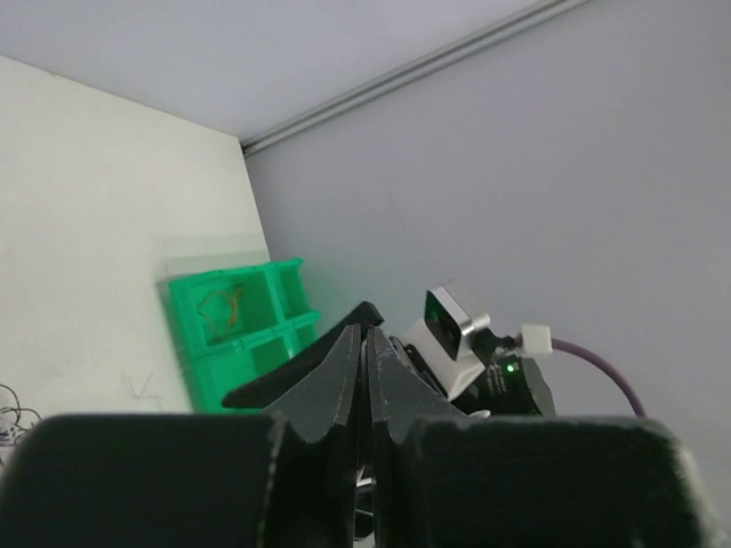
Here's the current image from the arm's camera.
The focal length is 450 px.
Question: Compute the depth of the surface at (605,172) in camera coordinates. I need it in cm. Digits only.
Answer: 76.7

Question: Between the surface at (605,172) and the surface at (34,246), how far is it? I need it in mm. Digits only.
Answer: 850

